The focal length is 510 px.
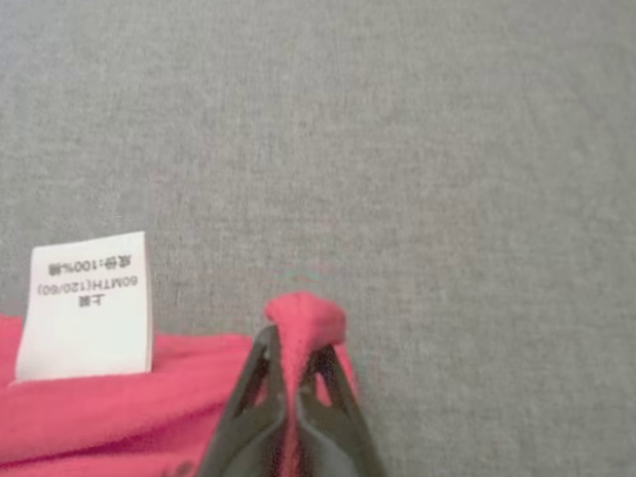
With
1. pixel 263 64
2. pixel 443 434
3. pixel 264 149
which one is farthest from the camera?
pixel 263 64

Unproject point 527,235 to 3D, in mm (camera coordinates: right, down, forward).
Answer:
(66, 0, 166)

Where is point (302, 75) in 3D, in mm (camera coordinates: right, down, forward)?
(-6, -62, 203)

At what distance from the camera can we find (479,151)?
184mm

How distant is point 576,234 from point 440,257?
0.148 feet

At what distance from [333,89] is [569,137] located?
0.086m

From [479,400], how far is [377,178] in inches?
3.11

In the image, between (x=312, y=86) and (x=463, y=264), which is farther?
(x=312, y=86)

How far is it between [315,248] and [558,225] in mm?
78

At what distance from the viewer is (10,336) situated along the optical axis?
0.133m

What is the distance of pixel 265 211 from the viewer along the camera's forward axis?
0.168 m

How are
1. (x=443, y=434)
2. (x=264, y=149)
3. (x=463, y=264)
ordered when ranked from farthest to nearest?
(x=264, y=149) → (x=463, y=264) → (x=443, y=434)

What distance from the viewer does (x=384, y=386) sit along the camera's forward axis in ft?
0.456

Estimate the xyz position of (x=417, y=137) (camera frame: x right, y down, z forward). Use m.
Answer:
(0.035, -0.035, 0.187)

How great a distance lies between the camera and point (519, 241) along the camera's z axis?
0.165 metres

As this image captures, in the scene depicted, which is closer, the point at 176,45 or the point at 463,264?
the point at 463,264

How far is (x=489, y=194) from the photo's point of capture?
0.174 metres

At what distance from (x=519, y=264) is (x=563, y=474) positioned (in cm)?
6.2

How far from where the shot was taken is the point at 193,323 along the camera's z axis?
0.480ft

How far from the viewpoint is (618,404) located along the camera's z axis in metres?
0.139

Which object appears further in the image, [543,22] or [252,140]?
[543,22]

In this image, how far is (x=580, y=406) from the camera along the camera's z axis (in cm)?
13.8

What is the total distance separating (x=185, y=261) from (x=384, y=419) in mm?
76
